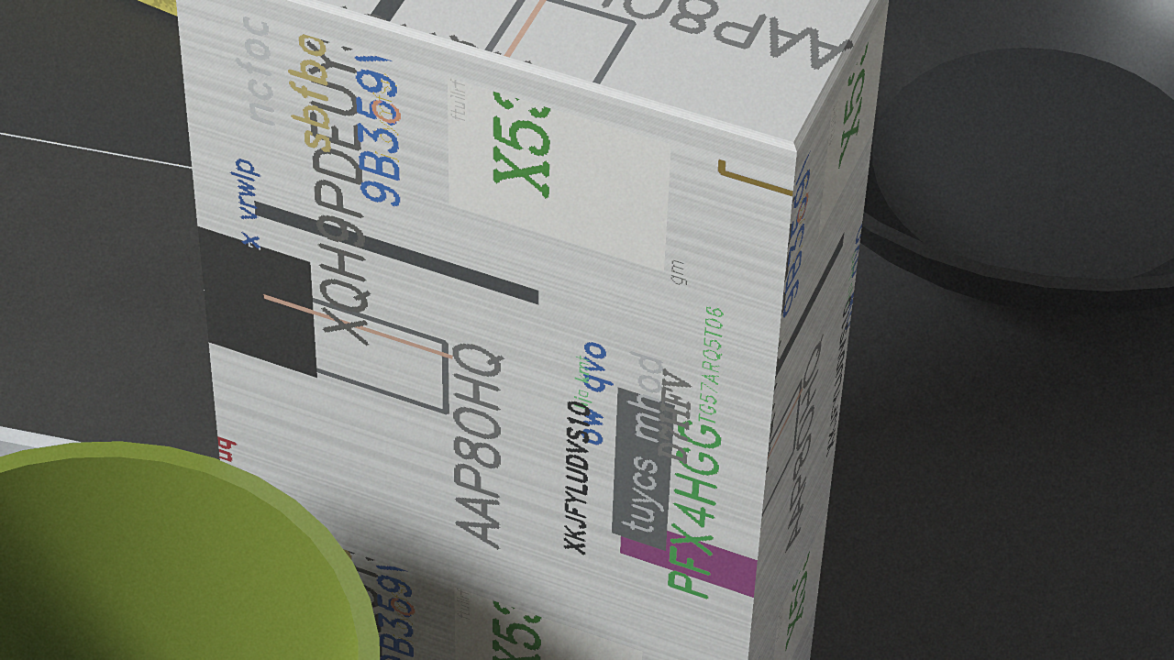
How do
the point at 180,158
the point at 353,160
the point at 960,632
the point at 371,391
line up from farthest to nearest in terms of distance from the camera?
the point at 180,158, the point at 960,632, the point at 371,391, the point at 353,160

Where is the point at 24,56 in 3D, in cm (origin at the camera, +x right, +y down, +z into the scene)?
(-11.6, -5.6, 66.2)

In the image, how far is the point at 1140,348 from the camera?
0.613 m

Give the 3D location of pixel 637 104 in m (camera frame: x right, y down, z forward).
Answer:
(0.007, -0.029, 0.416)

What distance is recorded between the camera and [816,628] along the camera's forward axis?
56.6cm

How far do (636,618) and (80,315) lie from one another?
0.157 meters

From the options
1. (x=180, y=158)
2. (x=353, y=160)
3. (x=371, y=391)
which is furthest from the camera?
(x=180, y=158)

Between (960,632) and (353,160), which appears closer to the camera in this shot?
(353,160)

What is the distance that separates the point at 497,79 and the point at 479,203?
2.4cm

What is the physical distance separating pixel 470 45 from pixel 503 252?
0.036m

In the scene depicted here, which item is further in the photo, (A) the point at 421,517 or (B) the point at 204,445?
(B) the point at 204,445

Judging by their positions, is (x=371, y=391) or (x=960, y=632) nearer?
(x=371, y=391)

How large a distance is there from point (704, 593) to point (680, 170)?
8.6 centimetres

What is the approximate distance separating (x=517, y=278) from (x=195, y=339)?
6.42 inches

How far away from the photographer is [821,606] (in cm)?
56.9

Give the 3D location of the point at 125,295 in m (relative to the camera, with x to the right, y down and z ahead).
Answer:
(-0.087, -0.006, 0.606)

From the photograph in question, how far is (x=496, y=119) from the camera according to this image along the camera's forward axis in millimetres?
428

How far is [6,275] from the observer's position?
609 mm

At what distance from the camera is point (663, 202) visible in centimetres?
42.6

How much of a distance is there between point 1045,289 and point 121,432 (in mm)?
168

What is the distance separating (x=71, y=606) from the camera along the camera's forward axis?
1.606 feet

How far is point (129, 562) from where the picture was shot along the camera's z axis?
1.592ft

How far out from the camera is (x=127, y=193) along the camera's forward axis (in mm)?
624
